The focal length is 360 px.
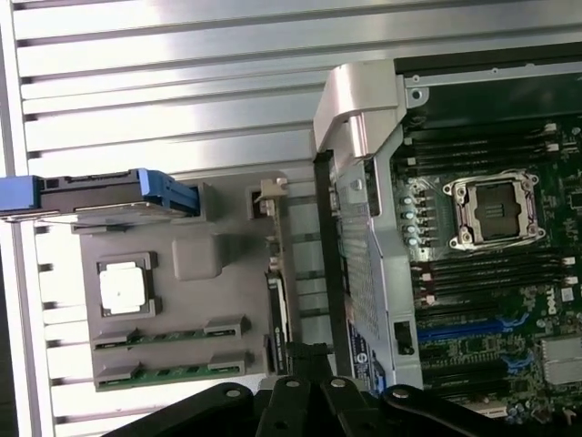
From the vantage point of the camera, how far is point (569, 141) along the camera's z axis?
0.373 meters

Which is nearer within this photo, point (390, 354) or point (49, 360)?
point (390, 354)

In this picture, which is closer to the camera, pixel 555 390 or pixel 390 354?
pixel 390 354

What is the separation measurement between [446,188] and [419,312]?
5.14 inches

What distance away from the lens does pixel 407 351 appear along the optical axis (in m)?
0.208

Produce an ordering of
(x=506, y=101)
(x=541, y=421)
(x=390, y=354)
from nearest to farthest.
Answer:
1. (x=390, y=354)
2. (x=506, y=101)
3. (x=541, y=421)

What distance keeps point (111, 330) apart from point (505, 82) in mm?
403

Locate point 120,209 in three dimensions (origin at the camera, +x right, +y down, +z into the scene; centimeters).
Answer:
(-11.1, -0.8, 23.4)

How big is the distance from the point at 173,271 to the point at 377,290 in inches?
8.89

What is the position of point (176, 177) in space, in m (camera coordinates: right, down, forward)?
(-0.120, -0.047, 0.380)

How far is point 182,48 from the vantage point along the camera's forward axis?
0.384m

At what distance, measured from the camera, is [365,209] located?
0.240 metres

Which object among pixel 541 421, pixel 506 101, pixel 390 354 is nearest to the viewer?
pixel 390 354

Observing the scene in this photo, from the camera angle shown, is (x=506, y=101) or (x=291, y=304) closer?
(x=506, y=101)

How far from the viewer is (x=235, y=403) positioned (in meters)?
0.095

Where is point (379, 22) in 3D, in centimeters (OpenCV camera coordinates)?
(9.8, -21.9, 38.8)

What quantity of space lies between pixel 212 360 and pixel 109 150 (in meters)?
0.245

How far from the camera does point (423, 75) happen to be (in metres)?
0.218

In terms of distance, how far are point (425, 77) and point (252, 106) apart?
0.210m

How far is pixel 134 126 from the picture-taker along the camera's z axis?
14.98 inches

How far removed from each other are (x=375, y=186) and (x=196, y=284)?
0.223 meters

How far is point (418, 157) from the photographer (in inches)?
14.32

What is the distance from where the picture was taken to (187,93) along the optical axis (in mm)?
383
